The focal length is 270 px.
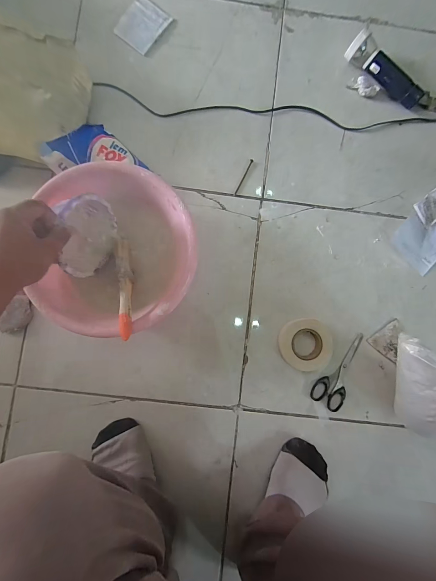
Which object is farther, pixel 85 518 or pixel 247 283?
pixel 247 283

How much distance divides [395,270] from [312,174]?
25.1 centimetres

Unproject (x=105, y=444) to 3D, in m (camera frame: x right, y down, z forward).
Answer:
(-0.195, 0.267, 0.463)

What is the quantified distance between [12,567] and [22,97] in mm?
571

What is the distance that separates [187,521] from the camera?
48.3 cm

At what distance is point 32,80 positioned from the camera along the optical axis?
422 mm

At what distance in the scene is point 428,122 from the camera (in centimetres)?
54.2

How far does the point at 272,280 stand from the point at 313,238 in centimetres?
11.6

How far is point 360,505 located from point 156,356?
1.507 feet

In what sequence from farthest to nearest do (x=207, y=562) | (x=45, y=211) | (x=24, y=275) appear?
(x=207, y=562) → (x=45, y=211) → (x=24, y=275)

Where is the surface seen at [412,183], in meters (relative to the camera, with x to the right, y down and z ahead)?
(0.393, -0.216, 0.538)

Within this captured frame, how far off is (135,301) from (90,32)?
1.715ft

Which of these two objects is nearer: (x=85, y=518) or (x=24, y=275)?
(x=85, y=518)

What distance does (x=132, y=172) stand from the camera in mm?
433

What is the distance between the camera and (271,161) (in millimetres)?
530

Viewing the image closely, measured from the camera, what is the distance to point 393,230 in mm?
523

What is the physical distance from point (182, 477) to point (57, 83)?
70.6 centimetres

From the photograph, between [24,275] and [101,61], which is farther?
[101,61]

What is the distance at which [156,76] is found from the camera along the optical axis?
521 mm

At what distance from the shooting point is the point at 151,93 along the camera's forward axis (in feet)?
1.69

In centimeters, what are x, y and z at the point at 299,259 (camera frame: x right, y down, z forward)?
(15.7, -6.0, 51.7)

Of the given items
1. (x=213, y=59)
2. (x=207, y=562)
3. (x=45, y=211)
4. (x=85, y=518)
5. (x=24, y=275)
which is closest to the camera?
(x=85, y=518)

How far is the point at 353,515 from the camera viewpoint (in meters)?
0.48
